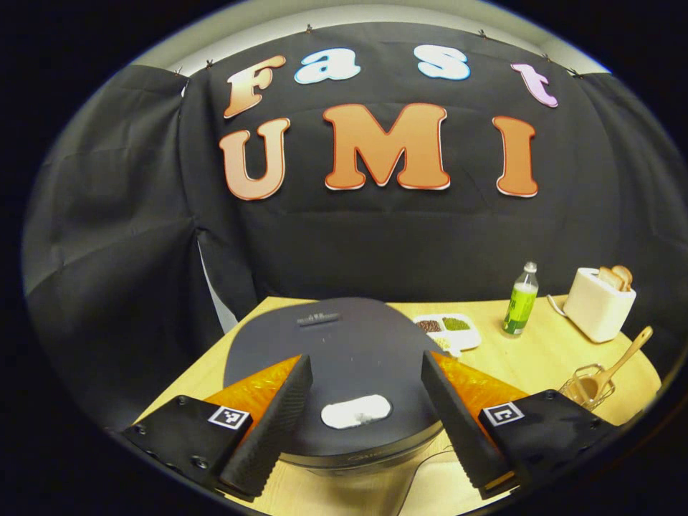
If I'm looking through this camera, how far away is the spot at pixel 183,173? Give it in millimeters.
748
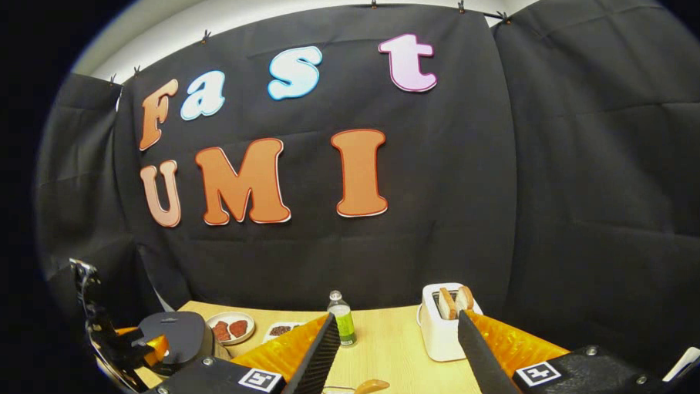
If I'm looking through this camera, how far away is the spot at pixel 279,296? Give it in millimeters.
851
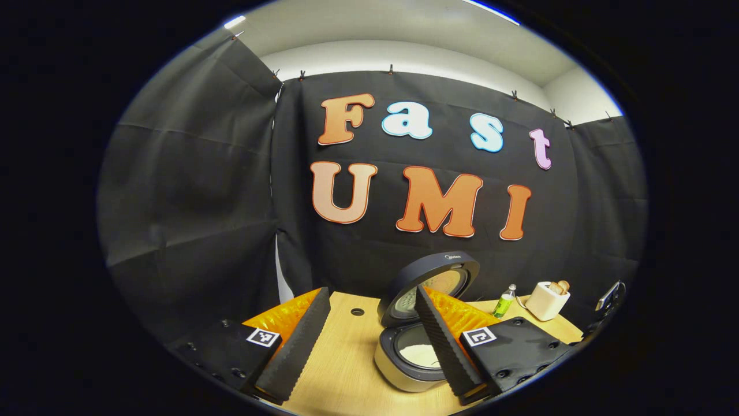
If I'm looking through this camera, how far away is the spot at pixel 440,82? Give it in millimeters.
706
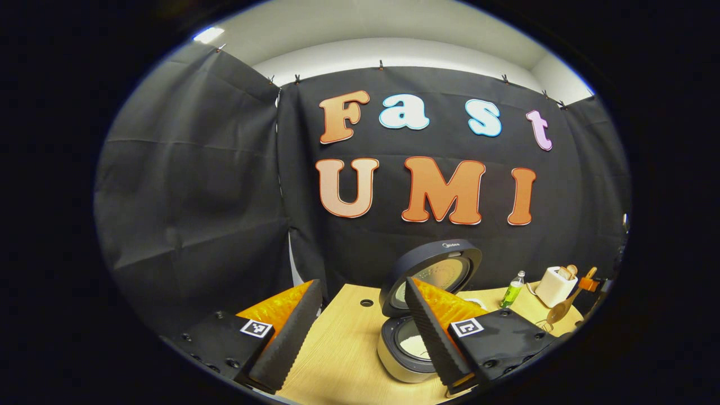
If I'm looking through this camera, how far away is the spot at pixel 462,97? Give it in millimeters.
628
